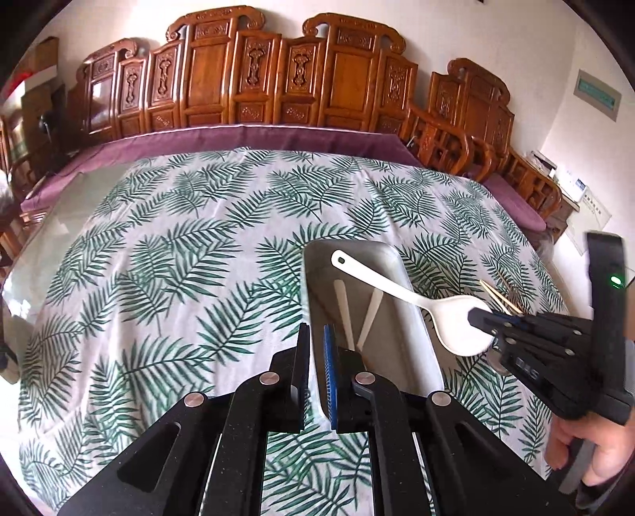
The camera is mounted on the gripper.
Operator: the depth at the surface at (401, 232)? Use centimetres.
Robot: Approximately 41.1 centimeters.
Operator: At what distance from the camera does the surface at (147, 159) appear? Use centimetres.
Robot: Approximately 48.7 centimeters.
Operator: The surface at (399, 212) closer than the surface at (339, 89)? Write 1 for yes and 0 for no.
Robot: 1
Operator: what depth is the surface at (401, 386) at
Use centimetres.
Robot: Approximately 24.0 centimeters.
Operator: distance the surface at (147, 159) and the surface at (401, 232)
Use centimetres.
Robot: Approximately 65.1 centimeters.
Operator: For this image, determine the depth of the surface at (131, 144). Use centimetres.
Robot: Approximately 80.7 centimeters.
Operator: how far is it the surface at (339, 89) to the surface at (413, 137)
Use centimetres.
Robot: Approximately 43.6 centimeters.
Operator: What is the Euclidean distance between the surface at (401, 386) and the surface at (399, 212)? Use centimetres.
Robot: Approximately 33.2 centimeters.
